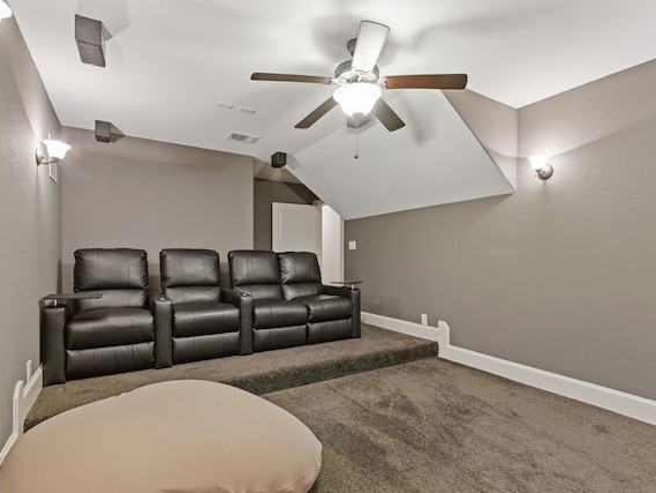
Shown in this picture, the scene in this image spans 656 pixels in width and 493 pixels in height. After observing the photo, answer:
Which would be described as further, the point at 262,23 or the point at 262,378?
the point at 262,378

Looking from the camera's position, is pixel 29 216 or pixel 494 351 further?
pixel 494 351

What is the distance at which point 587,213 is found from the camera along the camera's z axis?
2743 mm

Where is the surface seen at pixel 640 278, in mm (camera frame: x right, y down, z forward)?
(2171, 224, 2455)

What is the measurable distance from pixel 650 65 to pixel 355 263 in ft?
12.5

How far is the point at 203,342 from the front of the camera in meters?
3.32

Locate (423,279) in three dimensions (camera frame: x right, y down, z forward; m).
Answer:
(1.12, 0.39, 4.23)

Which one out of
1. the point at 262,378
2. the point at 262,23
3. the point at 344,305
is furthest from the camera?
the point at 344,305

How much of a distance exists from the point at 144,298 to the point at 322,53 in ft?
9.17

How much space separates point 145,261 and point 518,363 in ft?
12.2

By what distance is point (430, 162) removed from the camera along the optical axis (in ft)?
11.9

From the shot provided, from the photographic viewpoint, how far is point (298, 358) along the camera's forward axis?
334 cm

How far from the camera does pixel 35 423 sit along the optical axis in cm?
222

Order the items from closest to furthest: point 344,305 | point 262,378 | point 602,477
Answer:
point 602,477 → point 262,378 → point 344,305

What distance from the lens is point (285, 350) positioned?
3.65 meters

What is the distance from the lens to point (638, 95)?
249cm

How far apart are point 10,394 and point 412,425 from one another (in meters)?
2.28

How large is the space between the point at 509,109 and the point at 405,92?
1.05m

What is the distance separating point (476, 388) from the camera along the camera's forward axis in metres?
2.98

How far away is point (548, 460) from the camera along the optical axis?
1.92 m

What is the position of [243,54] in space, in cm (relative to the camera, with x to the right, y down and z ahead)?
(-59, -134, 260)

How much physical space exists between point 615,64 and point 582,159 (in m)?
0.67

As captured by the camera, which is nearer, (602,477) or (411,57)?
(602,477)
